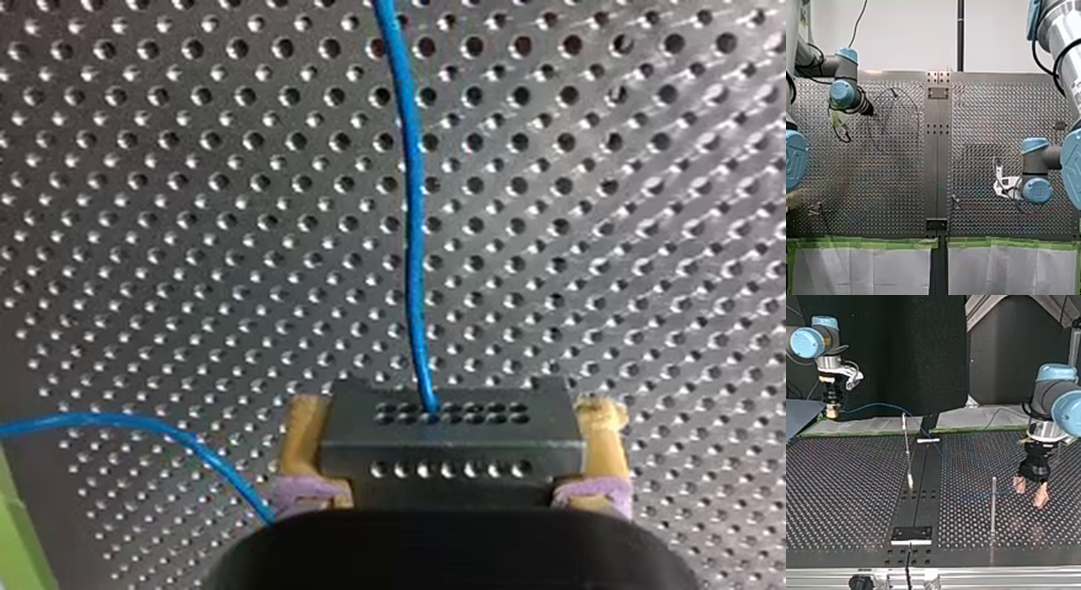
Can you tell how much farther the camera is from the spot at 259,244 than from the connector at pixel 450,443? 26.4cm.
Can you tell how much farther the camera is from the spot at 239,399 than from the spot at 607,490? 31.7cm.
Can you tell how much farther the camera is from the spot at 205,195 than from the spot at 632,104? 5.6cm.
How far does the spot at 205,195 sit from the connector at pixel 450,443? 28.2cm.
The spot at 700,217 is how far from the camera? 32.8cm.
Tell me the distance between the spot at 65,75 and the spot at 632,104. 25.0cm.
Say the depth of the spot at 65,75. 34.5cm.
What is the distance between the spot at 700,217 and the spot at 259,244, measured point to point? 21.1cm.
